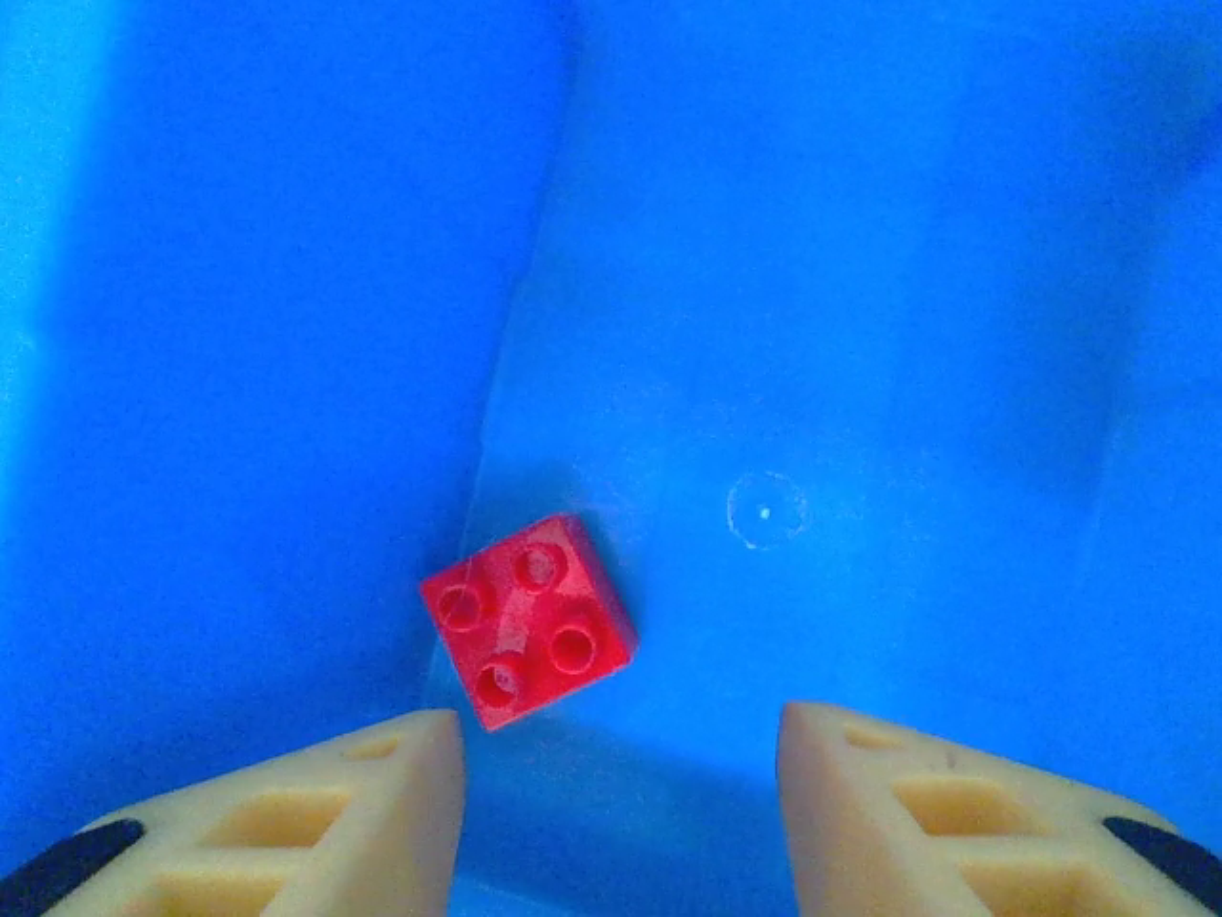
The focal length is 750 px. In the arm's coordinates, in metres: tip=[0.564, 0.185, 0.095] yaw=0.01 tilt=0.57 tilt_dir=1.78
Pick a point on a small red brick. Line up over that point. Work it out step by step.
Small red brick: pixel (529, 621)
Spot straight below the gripper: (660, 662)
Offset right in the image: about -0.023 m
Offset up in the image: about 0.010 m
Image right, in the arm's axes = (cos(yaw), sin(yaw)) = (cos(0.01), sin(0.01)) = (1.000, 0.010)
Image up, in the arm's axes = (-sin(yaw), cos(yaw)) = (-0.010, 1.000)
Move = offset right * image right + offset up * image up = -0.023 * (1.000, 0.010) + 0.010 * (-0.010, 1.000) = (-0.023, 0.010) m
Target = tip + move = (0.564, 0.185) + (-0.023, 0.010) = (0.541, 0.195) m
Distance to move = sqrt((-0.023)^2 + 0.010^2) = 0.025 m
Lined up to begin with (within 0.02 m)? 0.025 >= 0.02, so no
